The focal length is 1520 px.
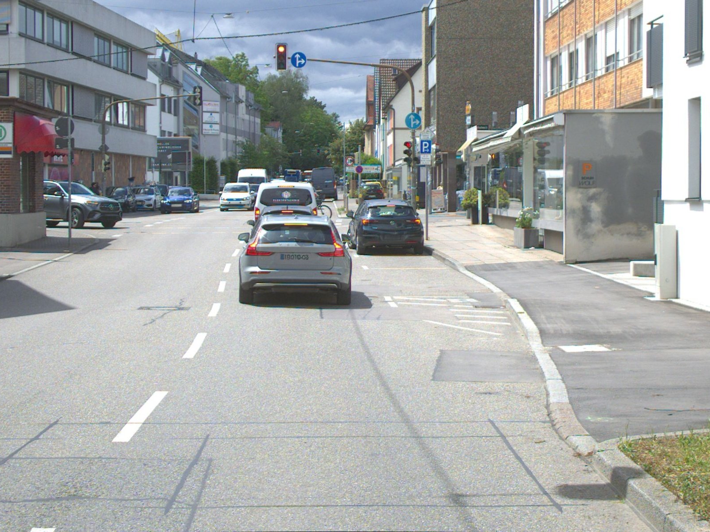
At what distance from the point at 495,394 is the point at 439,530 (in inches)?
232

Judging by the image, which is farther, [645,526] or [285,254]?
[285,254]

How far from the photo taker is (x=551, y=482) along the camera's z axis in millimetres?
9037

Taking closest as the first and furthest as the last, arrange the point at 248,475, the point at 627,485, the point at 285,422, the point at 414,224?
the point at 627,485, the point at 248,475, the point at 285,422, the point at 414,224

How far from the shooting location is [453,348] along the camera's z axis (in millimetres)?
18033

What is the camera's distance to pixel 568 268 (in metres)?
33.3

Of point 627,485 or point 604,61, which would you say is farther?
point 604,61

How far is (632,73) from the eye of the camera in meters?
41.4

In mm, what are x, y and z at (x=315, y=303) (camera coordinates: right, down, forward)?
(-665, 638, 25797)

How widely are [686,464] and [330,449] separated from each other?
95.1 inches

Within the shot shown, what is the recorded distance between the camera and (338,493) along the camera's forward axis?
28.4 feet

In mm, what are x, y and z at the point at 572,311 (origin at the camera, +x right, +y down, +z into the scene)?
(3281, 679, 22990)

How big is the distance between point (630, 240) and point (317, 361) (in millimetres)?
18977

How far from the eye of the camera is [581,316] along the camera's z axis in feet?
72.1

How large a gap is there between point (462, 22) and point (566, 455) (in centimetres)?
6311

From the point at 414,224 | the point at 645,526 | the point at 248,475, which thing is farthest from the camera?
the point at 414,224

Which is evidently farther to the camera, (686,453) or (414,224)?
(414,224)

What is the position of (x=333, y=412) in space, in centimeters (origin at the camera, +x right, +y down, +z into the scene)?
(-17, 118, 1231)

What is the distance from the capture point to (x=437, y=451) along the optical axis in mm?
10176

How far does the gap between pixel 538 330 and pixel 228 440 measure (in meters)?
9.50

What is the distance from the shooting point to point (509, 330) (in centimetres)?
2093

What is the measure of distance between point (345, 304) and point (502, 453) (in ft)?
51.7

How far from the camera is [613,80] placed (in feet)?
145
